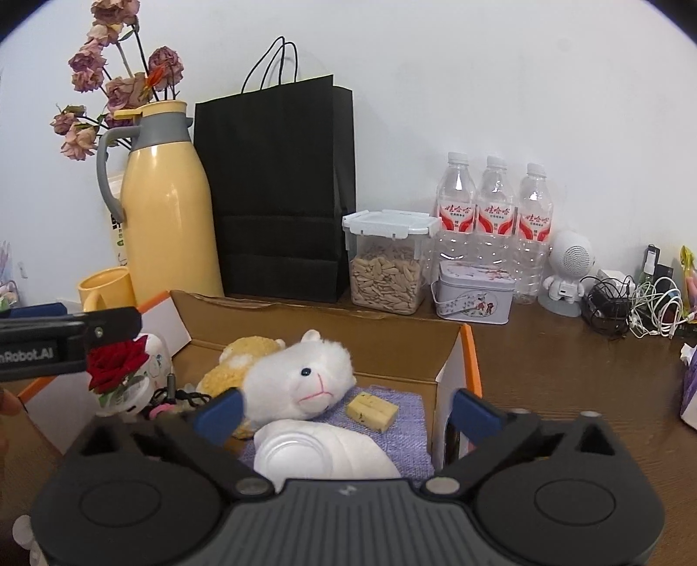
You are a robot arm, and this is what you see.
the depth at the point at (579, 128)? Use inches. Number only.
14.2

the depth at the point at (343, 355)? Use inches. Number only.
8.3

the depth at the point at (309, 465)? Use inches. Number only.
6.2

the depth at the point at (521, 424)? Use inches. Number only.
3.0

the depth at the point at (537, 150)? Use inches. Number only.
15.8

